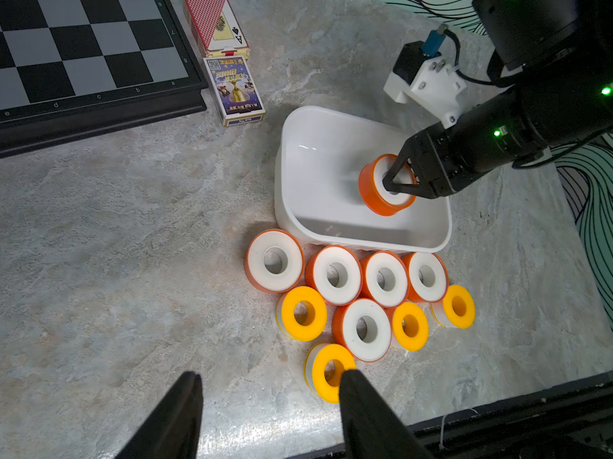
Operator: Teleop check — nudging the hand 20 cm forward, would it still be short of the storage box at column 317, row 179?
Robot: Yes.
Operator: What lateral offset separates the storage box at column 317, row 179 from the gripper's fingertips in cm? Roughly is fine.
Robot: Right by 7 cm.
